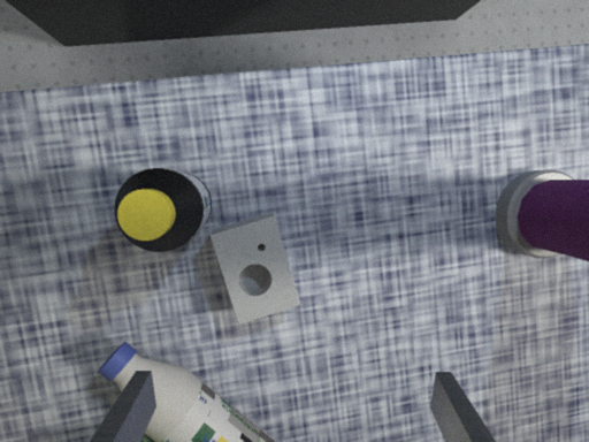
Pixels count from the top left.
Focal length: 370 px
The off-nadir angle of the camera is 10 deg.
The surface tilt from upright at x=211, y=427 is 52 deg.
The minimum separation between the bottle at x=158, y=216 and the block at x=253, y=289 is 0.009 m.
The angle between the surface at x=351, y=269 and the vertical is 90 deg.
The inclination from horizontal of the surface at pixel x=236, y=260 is 0 deg.
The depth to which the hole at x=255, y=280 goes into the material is 0.022 m.
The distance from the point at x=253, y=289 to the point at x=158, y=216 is 0.141 m.
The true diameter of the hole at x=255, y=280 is 0.028 m.
